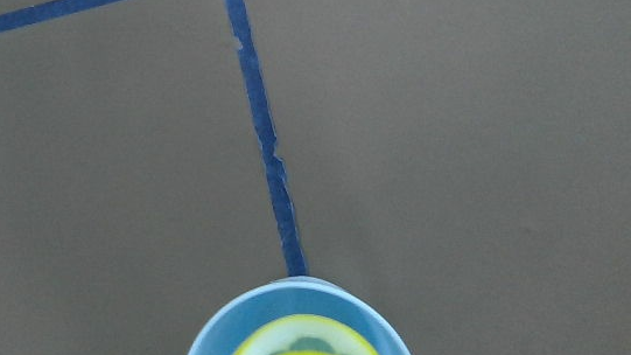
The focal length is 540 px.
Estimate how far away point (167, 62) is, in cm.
27.6
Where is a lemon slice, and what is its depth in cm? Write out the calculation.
Pixel: (300, 341)
Opposite edges: (235, 351), (373, 349)
Size in the image = √((373 − 235)² + (351 − 349)²) = 138 px
True size ≈ 4.0 cm
Depth = focal length × true size ÷ size in the image = 540 × 4.0 ÷ 138 = 15.7 cm
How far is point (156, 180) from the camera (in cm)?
26.6
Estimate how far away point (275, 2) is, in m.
0.275
